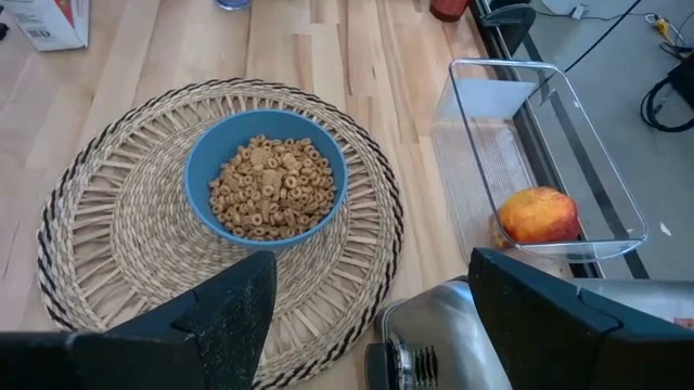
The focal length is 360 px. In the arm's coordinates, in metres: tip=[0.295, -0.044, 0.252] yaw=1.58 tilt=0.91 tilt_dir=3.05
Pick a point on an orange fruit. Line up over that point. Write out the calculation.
Orange fruit: pixel (537, 212)
Where the gripper would land: (319, 359)
Offset right in the picture: about 0.213 m
Offset up in the picture: about 0.134 m
Picture right, in the arm's axes = (cos(yaw), sin(yaw)) = (cos(1.58), sin(1.58)) = (-0.009, 1.000)
Picture up, in the arm's axes = (-sin(yaw), cos(yaw)) = (-1.000, -0.009)
Move = offset right * picture right + offset up * picture up = 0.213 * (-0.009, 1.000) + 0.134 * (-1.000, -0.009) = (-0.136, 0.212) m
Goal = tip + move = (0.295, -0.044) + (-0.136, 0.212) = (0.159, 0.168) m
Distance to move = sqrt((-0.136)^2 + 0.212^2) = 0.252 m
Lined up before the move (within 0.02 m)? 0.252 >= 0.02, so no
